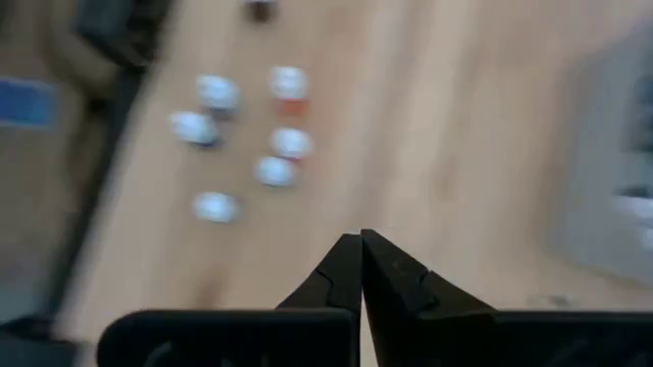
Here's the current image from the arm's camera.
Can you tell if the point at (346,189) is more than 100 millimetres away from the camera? yep
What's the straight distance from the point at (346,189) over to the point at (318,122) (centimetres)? roughly 5.3 centimetres
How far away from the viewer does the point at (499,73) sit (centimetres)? roughly 26.2 centimetres
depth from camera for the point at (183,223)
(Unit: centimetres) roughly 22.7 centimetres
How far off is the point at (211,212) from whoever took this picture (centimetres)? roughly 21.3 centimetres
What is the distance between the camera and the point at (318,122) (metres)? roughly 0.243 metres
